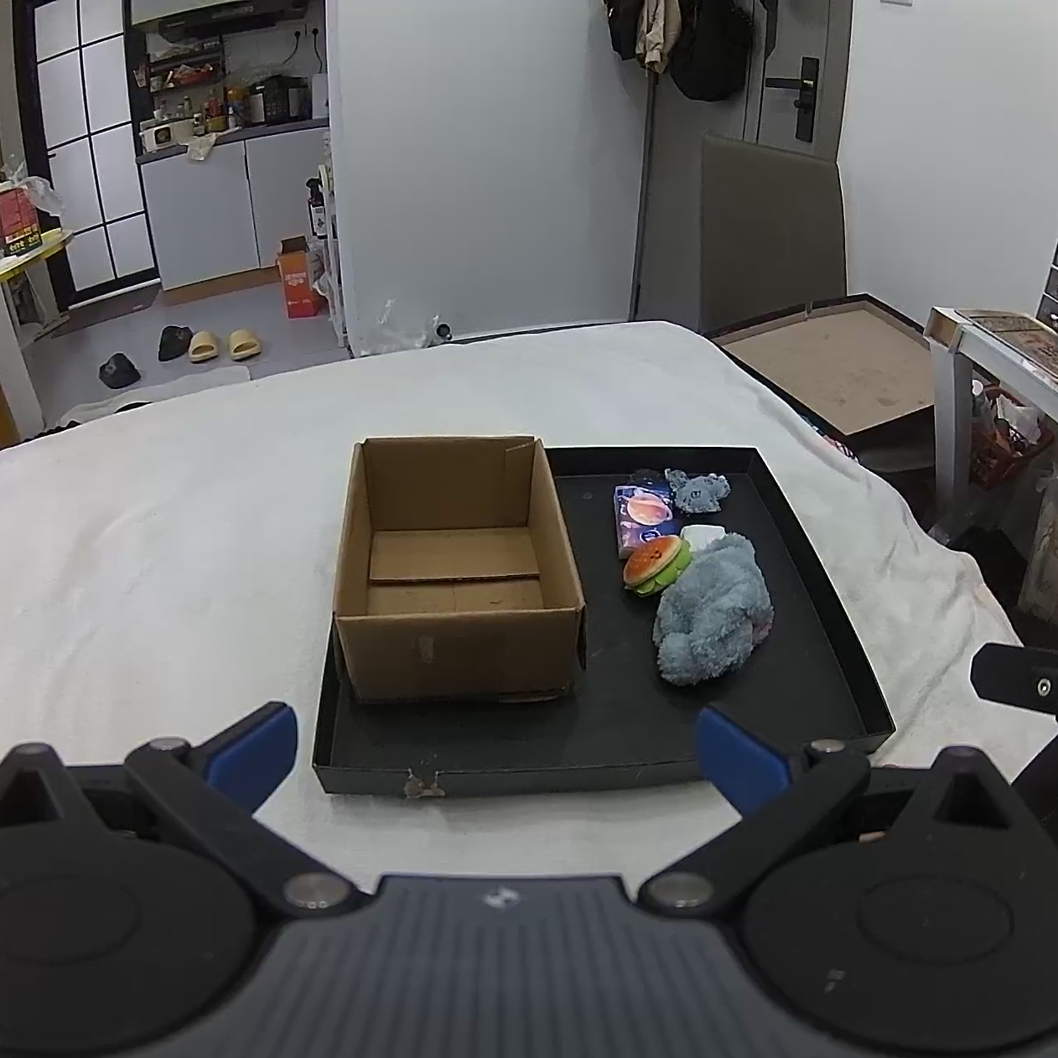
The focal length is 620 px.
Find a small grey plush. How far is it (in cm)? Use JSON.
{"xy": [701, 489], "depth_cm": 57.6}
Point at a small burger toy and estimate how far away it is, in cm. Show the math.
Position in the image: (655, 564)
Endpoints: (623, 585), (690, 544)
Span in pixels = sqrt((690 - 623)^2 + (585 - 544)^2) = 79 px
Physical span: about 6.3 cm
Distance = focal length * physical span / span in pixels = 620 * 6.3 / 79 = 49.4 cm
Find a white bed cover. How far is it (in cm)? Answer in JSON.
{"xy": [89, 571], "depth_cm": 52.5}
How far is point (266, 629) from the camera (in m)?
0.479
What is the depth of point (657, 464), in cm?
61.2
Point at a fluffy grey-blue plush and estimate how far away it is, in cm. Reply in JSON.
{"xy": [713, 613], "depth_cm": 41.0}
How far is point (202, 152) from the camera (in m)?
1.984
